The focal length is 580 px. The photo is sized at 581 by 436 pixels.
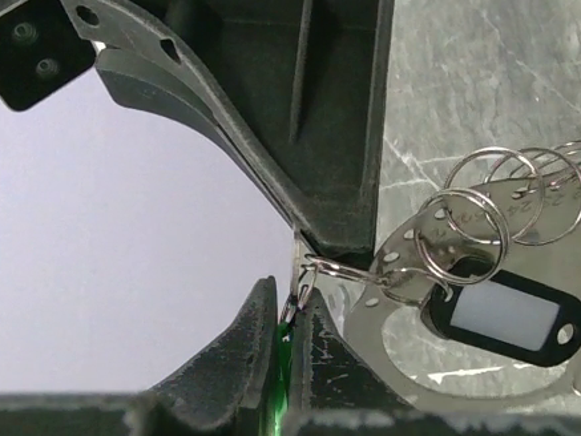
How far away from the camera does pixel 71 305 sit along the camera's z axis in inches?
27.70

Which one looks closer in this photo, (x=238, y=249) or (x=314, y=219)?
(x=314, y=219)

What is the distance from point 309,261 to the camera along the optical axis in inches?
5.83

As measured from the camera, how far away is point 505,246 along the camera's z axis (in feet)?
0.482

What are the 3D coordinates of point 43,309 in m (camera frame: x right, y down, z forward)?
(-0.291, 0.108, 0.689)

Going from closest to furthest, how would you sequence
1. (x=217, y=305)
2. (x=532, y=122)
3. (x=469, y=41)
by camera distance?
(x=532, y=122)
(x=469, y=41)
(x=217, y=305)

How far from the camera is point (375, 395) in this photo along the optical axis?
7.8cm

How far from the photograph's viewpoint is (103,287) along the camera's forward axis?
72.5 centimetres

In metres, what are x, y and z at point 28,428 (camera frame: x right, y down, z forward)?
(-0.015, 0.012, 0.034)

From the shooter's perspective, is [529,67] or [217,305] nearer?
[529,67]

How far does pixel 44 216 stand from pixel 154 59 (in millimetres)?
599

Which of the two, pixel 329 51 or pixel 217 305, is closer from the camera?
pixel 329 51

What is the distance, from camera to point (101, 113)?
0.789 meters

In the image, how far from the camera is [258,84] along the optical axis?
0.169 meters

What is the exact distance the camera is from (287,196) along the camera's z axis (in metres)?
0.152

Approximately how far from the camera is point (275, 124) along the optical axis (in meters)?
0.163

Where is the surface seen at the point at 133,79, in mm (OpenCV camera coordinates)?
(-53, -47, 199)

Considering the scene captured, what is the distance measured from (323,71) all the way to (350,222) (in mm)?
50

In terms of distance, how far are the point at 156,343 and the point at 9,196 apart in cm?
25.2

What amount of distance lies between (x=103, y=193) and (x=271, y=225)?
0.784 ft

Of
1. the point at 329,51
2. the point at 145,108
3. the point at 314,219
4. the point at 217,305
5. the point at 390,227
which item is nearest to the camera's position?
the point at 314,219

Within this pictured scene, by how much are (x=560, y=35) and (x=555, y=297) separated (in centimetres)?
37.0

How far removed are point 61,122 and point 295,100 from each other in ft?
2.217
